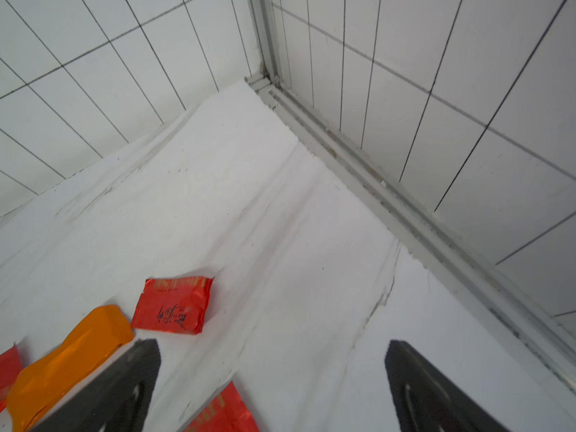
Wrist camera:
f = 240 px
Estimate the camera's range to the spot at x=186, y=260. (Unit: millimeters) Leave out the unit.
299
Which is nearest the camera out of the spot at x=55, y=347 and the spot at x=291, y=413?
spot at x=291, y=413
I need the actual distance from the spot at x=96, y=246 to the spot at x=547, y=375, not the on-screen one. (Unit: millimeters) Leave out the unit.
501
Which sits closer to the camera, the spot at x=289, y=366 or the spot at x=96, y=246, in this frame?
spot at x=289, y=366
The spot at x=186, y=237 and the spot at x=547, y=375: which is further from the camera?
spot at x=186, y=237
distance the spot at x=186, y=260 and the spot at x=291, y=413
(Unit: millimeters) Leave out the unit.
191
